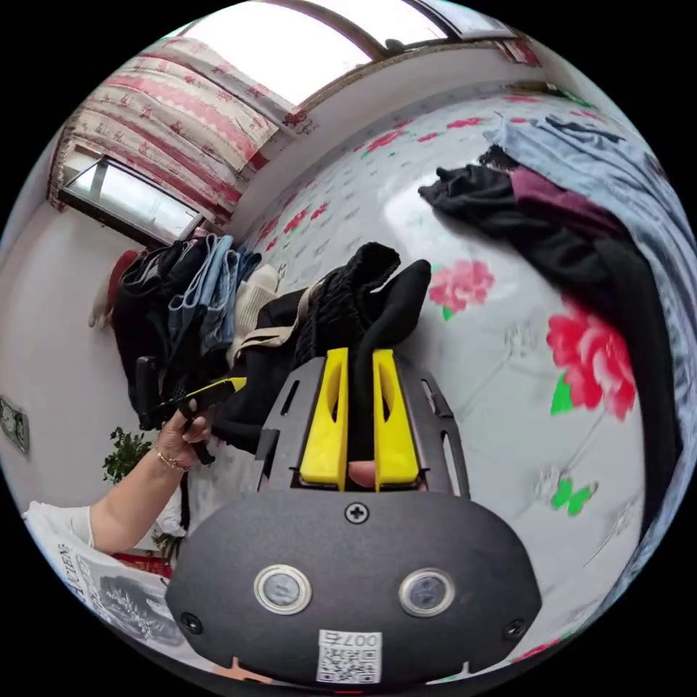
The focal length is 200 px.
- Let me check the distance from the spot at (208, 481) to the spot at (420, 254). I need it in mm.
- 704 mm
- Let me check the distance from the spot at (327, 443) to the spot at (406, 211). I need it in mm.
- 368 mm
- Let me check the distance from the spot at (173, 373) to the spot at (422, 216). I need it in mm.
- 657 mm
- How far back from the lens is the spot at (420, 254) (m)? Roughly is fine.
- 0.24 m
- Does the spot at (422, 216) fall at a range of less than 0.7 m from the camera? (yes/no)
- yes
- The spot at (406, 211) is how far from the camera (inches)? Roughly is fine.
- 11 in
